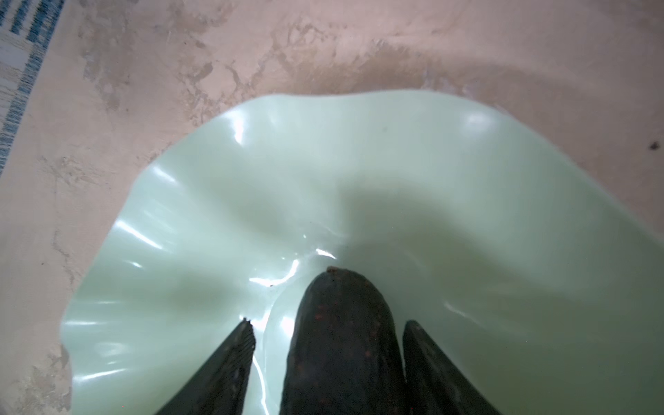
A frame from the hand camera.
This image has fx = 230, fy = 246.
Which is nearer to the camera, would you say: the fruit bowl at (251,172) or the avocado at (345,359)?
avocado
If you stretched a string from the avocado at (345,359) straight to pixel (79,89), how long would it be? (in mm)
338
From the camera's point of view, which is nearer: pixel (106,100) or pixel (122,219)?
pixel (122,219)
Let me know the depth of pixel (191,137). (in mm)
92
Camera-to-pixel (81,98) range? (in mm)
232
